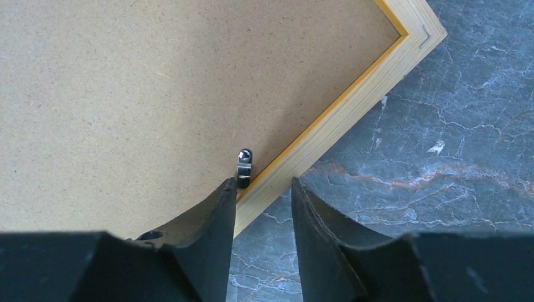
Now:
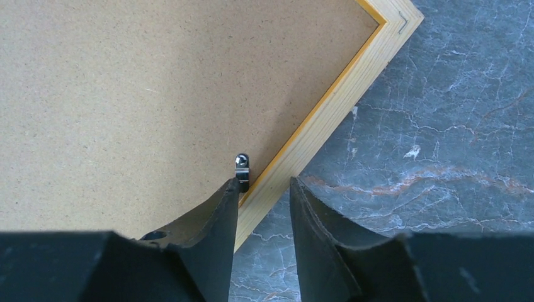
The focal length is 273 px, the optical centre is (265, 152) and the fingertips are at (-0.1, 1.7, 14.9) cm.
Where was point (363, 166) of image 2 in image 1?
[385, 157]
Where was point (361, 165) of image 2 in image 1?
[383, 156]
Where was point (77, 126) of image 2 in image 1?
[83, 102]
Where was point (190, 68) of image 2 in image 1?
[204, 56]
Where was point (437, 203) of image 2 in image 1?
[454, 201]
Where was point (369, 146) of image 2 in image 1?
[394, 138]
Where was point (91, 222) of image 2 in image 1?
[88, 199]
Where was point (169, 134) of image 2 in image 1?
[175, 120]
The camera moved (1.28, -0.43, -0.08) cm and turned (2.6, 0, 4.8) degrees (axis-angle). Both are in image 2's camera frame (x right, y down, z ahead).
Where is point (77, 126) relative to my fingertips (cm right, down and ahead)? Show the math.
In image 1: (83, 102)
Lens distortion: small
Without the rotation = (83, 102) rotated by (-2.6, 0, -4.8) degrees = (81, 130)
Disparity in x = 81 - 77 = 4 px, too small to triangulate
Estimated depth ≈ 14.9 cm
Right of the camera = (x - centre x) * depth / focal length = (77 - 265) * 14.9 / 273 = -10.3 cm
Down from the camera = (y - centre y) * depth / focal length = (126 - 152) * 14.9 / 273 = -1.4 cm
From the fingertips = (right, down, depth) - fingertips = (-10.3, -1.4, 14.9) - (-0.1, 1.7, 14.9) = (-10.2, -3.1, 0.0) cm
Is that point where the fingertips would close? no
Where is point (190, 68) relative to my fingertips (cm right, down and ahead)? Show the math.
In image 1: (204, 56)
Lens distortion: small
Without the rotation = (204, 56) rotated by (-2.6, 0, -4.8) degrees = (198, 75)
Disparity in x = 198 - 190 = 8 px, too small to triangulate
Estimated depth ≈ 14.5 cm
Right of the camera = (x - centre x) * depth / focal length = (190 - 265) * 14.5 / 273 = -4.0 cm
Down from the camera = (y - centre y) * depth / focal length = (68 - 152) * 14.5 / 273 = -4.5 cm
From the fingertips = (right, down, depth) - fingertips = (-4.0, -4.5, 14.5) - (-0.1, 1.7, 14.9) = (-3.9, -6.2, -0.4) cm
Is that point where the fingertips would close? no
